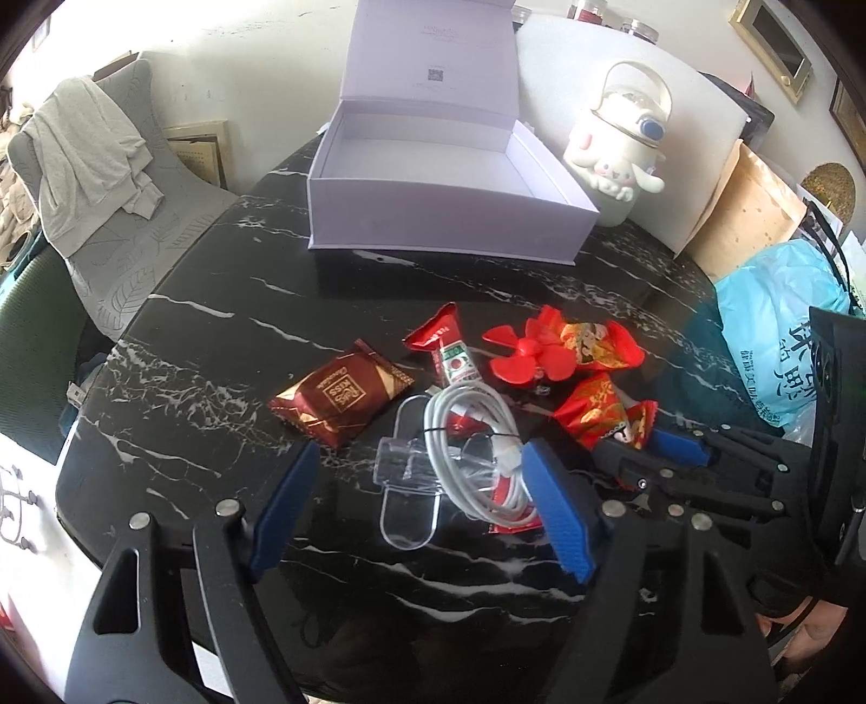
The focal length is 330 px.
Which side of the brown chocolate packet @ (335, 402), left or right from the camera's view, can a gripper come in from sideways with no risk of bumping the red fan?
left
To keep the white cartoon-dog kettle from colliding with the brown chocolate packet @ (335, 402), which sideways direction in the image should it not be moved, right or left?
left
To put the white cartoon-dog kettle dead centre, is aiming the camera a bit more to the right the correct fix?
yes
Which is nearer to bumping into the bottom border of the picture: the white cartoon-dog kettle or the brown chocolate packet @ (335, 402)?
the brown chocolate packet
Moving straight at a fixed speed, which of the white cartoon-dog kettle or the brown chocolate packet @ (335, 402) would take the camera more seconds to touch?
the white cartoon-dog kettle
